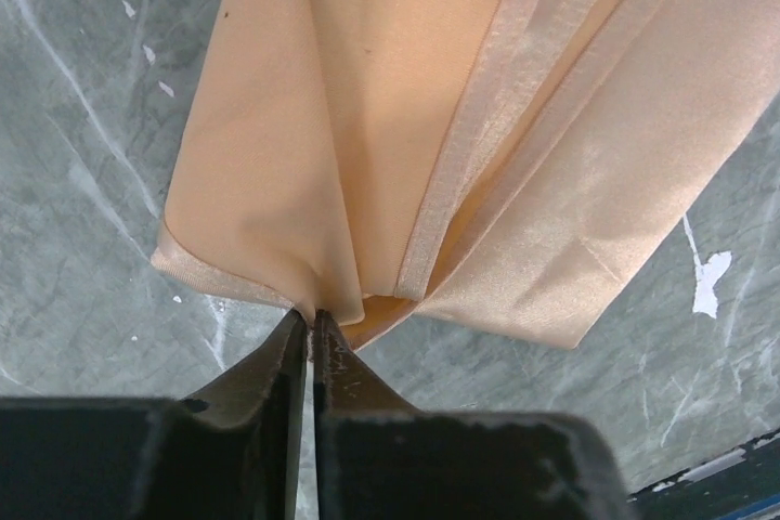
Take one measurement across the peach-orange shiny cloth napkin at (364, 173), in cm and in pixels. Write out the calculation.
Actual span ≈ 16.5 cm
Endpoints: (174, 173), (713, 173)
Span in pixels = 713 − 174 = 539 px
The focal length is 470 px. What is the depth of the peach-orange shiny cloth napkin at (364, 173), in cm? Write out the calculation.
Depth = focal length × actual span / span in pixels = 470 × 16.5 / 539 = 14.4 cm
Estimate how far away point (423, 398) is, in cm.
19.4
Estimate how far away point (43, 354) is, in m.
0.162
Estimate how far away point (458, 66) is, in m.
0.123
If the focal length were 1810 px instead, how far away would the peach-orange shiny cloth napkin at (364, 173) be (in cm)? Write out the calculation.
Depth = focal length × actual span / span in pixels = 1810 × 16.5 / 539 = 55.4 cm
